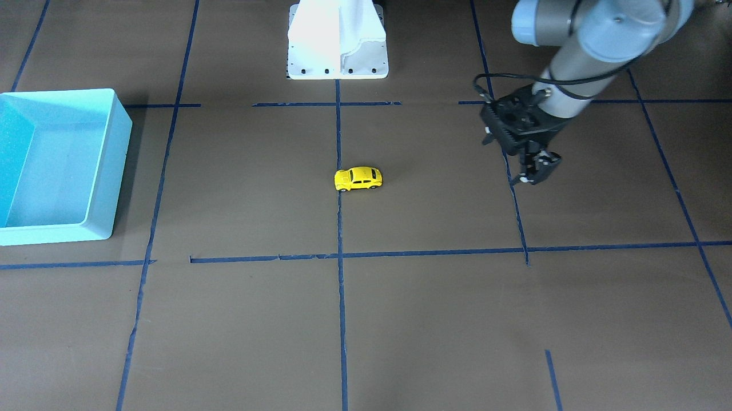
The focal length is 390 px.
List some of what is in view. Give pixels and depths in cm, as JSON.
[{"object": "turquoise plastic bin", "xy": [64, 154], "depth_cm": 89.6}]
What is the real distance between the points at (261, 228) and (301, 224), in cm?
8.5
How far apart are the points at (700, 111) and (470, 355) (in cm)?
90.9
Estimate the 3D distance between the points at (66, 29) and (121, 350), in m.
0.885
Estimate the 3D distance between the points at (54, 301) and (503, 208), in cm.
94.6
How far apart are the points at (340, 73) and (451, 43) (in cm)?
33.1
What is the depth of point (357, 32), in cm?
102.2
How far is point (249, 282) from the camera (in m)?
0.805
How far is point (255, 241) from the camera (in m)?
0.840
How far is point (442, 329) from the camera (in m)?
0.780
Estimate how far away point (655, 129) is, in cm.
101.1
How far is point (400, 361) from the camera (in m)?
0.753
